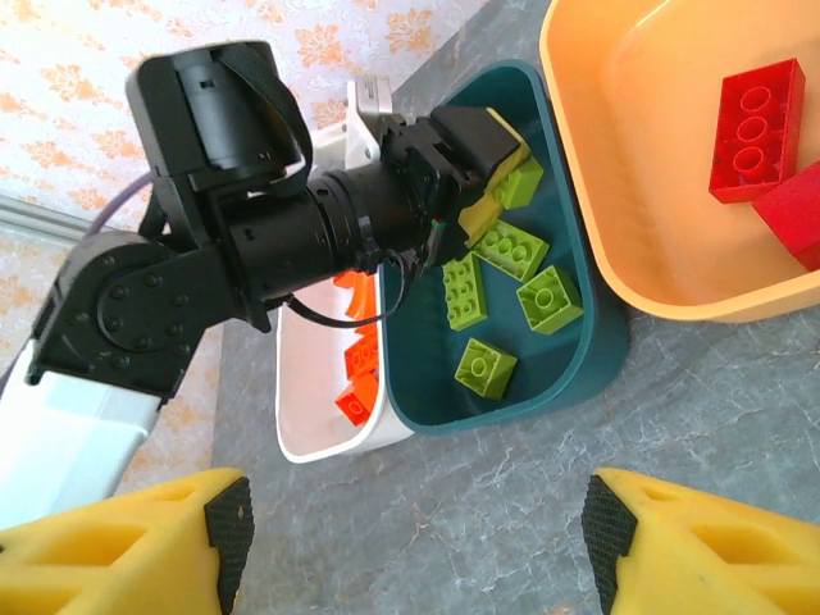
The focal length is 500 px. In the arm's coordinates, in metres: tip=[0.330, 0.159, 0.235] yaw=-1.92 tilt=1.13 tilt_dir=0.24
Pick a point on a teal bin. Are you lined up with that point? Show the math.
Teal bin: at (431, 400)
Going straight down, the gripper lands at: (786, 502)
Error right in the image: about -0.188 m
Error up in the image: about 0.071 m
Image right, in the arm's axes = (cos(yaw), sin(yaw)) = (cos(-1.92), sin(-1.92)) = (-0.342, -0.940)
Image up, in the arm's axes = (-sin(yaw), cos(yaw)) = (0.940, -0.342)
Move = error right * image right + error up * image up = -0.188 * (-0.342, -0.940) + 0.071 * (0.940, -0.342) = (0.131, 0.152) m
Target = tip + move = (0.330, 0.159) + (0.131, 0.152) = (0.461, 0.311) m
Length of the move = sqrt(0.131^2 + 0.152^2) = 0.201 m
Lined up (within 0.02 m)? 0.201 >= 0.02, so no
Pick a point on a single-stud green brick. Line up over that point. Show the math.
Single-stud green brick: at (551, 300)
Going straight down, the gripper lands at: (786, 502)
Error right in the image: about -0.088 m
Error up in the image: about 0.119 m
Image right, in the arm's axes = (cos(yaw), sin(yaw)) = (cos(-1.92), sin(-1.92)) = (-0.342, -0.940)
Image up, in the arm's axes = (-sin(yaw), cos(yaw)) = (0.940, -0.342)
Move = error right * image right + error up * image up = -0.088 * (-0.342, -0.940) + 0.119 * (0.940, -0.342) = (0.142, 0.042) m
Target = tip + move = (0.330, 0.159) + (0.142, 0.042) = (0.472, 0.201) m
Length of the move = sqrt(0.142^2 + 0.042^2) = 0.148 m
Lined up before moving (within 0.02 m)? 0.148 >= 0.02, so no
